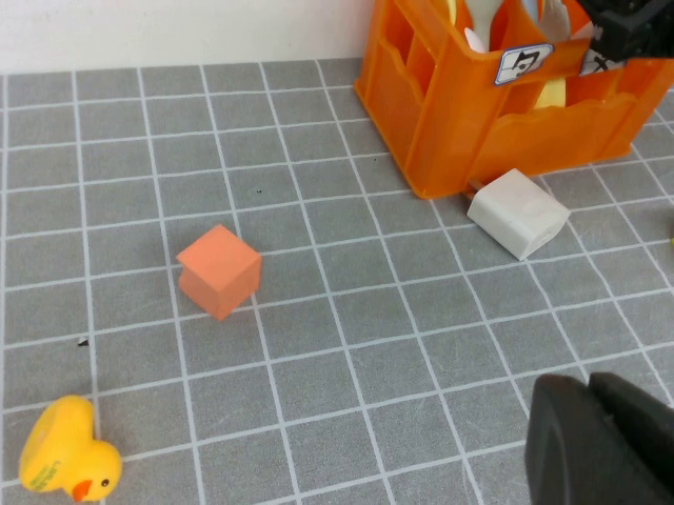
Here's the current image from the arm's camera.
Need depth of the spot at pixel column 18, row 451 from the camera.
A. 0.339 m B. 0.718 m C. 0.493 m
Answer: A
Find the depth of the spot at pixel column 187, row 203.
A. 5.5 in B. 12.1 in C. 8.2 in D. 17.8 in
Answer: D
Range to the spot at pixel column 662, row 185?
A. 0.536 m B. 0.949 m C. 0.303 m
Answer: A
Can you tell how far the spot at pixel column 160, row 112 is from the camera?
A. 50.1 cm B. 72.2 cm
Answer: A
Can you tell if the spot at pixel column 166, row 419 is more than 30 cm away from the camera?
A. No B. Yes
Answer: B
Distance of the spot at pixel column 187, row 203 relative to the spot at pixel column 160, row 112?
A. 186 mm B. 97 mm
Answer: B
